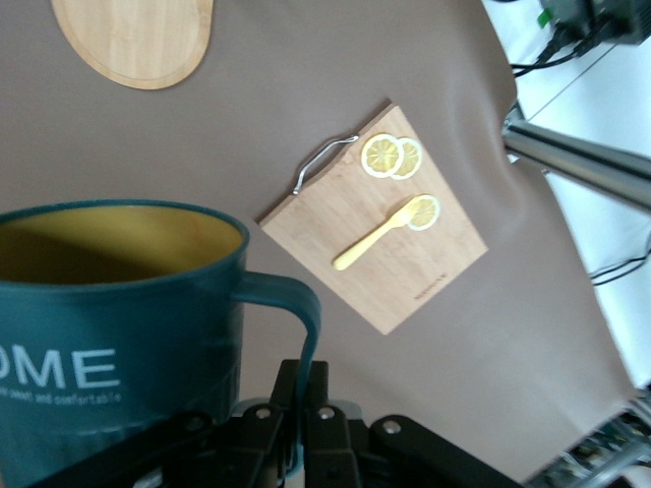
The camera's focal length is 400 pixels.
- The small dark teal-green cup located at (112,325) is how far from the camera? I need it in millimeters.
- 88mm.
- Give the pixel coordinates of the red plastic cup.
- Not in the image.
